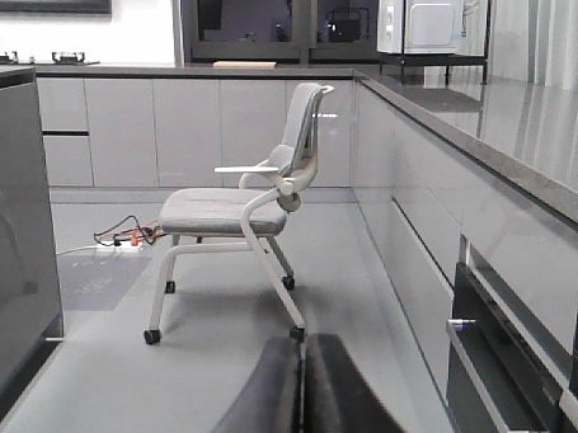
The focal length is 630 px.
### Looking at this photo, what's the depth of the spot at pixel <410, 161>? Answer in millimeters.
Approx. 1990 millimeters.

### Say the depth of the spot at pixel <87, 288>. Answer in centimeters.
Approx. 263.8 centimeters.

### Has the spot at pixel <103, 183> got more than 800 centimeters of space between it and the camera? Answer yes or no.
No.

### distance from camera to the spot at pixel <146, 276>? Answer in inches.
Approx. 109.1 inches.

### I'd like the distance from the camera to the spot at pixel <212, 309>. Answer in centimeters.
Approx. 244.1 centimeters.

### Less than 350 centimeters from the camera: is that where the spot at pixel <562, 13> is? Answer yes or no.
Yes.

